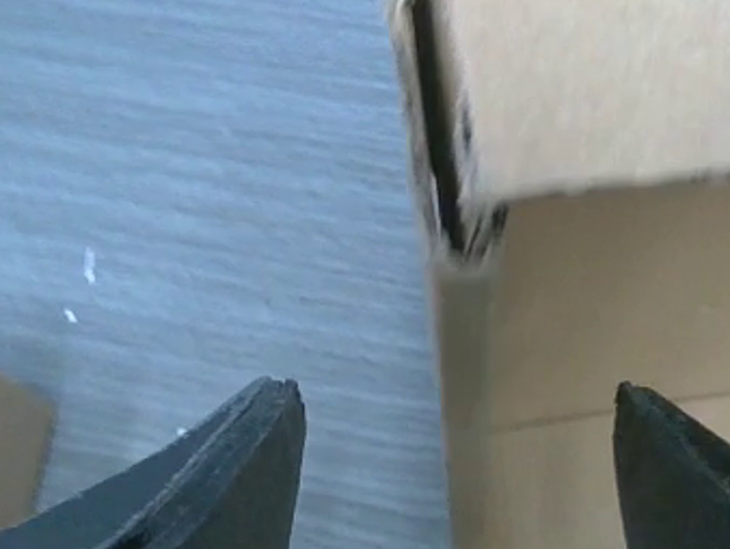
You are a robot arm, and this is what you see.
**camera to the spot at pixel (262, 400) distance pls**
5.5 in

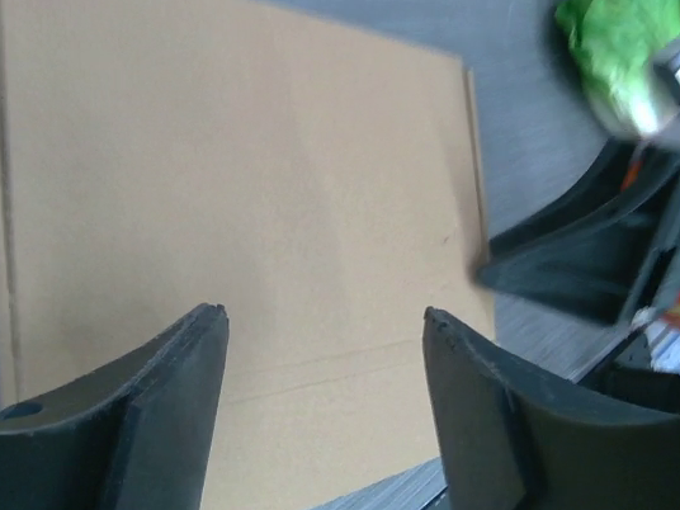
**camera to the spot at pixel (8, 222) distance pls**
6.7 in

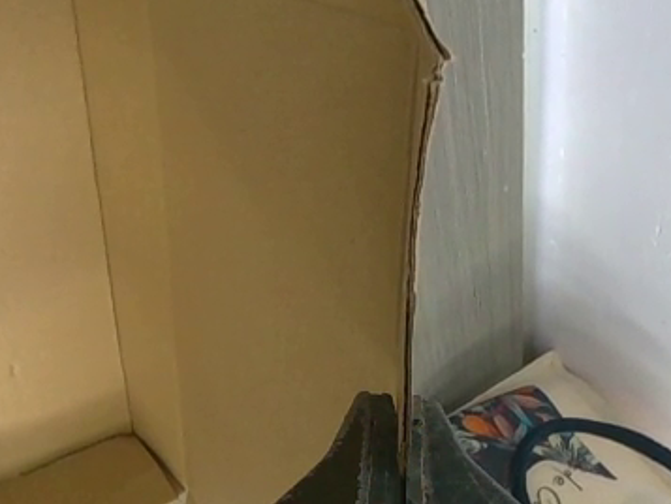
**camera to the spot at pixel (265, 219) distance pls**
8.9 in

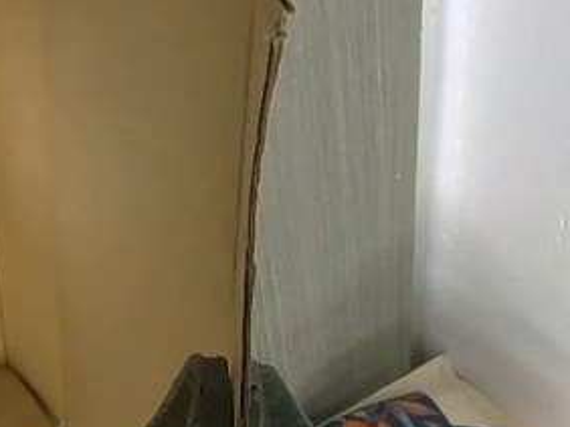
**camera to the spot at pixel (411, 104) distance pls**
22.3 in

